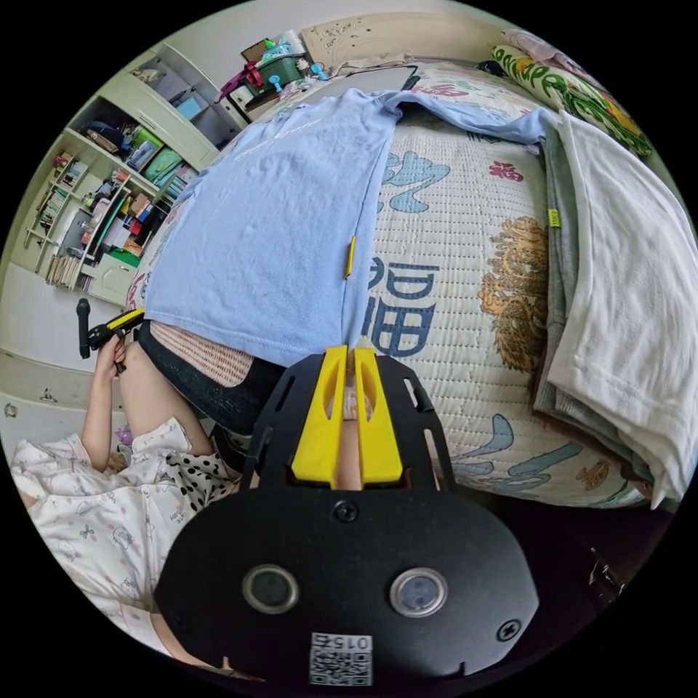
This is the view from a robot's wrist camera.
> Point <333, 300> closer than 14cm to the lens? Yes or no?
No.
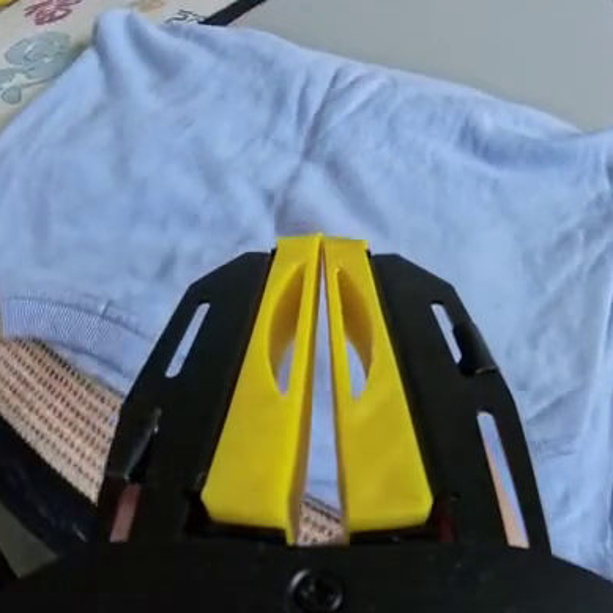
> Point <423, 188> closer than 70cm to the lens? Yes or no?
Yes.
